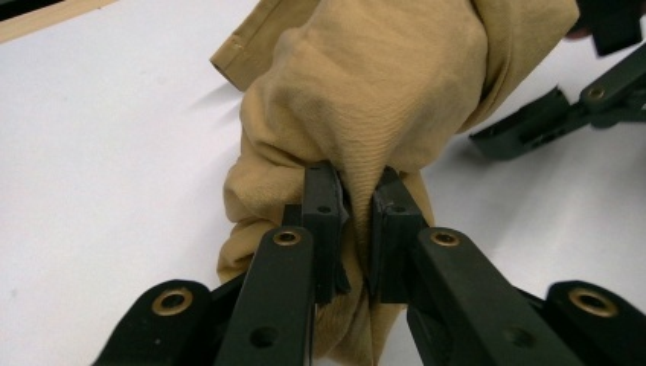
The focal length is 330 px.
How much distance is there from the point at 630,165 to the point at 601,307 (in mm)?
184

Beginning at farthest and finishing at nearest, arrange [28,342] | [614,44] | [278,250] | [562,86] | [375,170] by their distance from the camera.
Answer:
[562,86]
[614,44]
[28,342]
[375,170]
[278,250]

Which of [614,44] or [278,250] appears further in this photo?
[614,44]

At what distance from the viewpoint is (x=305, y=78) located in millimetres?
93

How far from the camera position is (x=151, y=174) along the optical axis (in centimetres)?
18.4

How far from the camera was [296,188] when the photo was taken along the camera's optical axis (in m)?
0.098

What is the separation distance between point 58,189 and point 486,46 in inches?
8.45

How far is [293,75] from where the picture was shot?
0.094 m

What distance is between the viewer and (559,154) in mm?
191

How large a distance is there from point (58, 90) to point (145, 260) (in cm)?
16.5

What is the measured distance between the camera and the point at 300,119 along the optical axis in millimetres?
98

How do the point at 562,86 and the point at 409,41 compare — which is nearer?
the point at 409,41

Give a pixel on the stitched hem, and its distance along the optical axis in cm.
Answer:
(252, 41), 20.0 cm

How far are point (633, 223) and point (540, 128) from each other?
7.2 cm

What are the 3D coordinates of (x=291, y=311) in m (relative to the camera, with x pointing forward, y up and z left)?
(0.053, -0.021, 0.005)

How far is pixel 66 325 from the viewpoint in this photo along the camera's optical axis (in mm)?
136

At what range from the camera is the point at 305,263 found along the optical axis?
0.064 meters

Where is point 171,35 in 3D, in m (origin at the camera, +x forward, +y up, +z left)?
(0.277, 0.124, 0.127)
